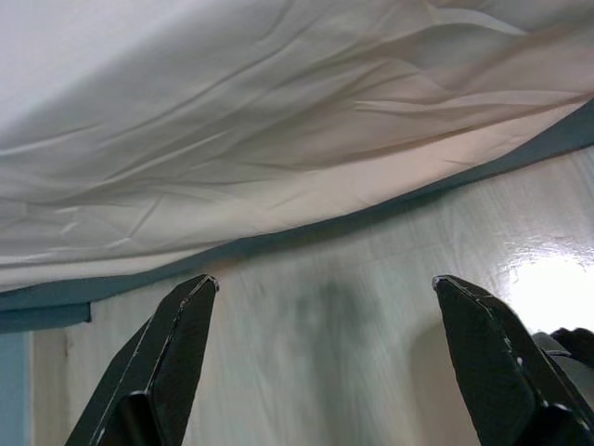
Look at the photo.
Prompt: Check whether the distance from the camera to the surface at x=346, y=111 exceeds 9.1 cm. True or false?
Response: true

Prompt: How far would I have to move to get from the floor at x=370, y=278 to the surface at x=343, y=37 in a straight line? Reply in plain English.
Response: The floor at x=370, y=278 and the surface at x=343, y=37 are 38.5 cm apart.

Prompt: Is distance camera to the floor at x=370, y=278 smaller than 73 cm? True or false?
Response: true

